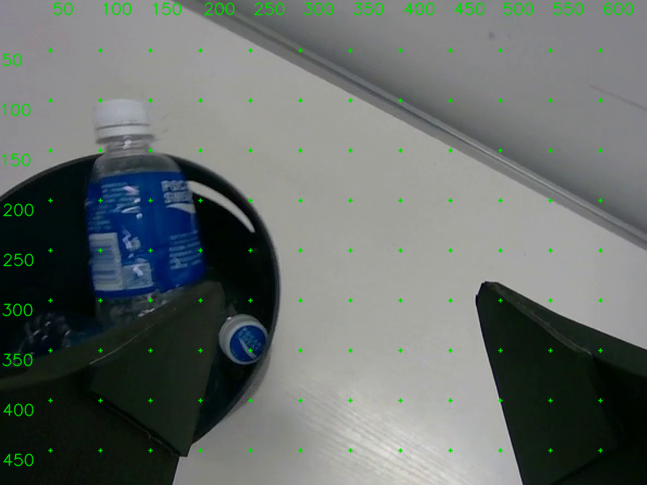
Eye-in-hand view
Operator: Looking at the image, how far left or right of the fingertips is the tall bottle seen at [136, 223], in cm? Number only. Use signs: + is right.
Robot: -12
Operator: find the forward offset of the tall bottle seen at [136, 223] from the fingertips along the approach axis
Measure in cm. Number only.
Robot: 8
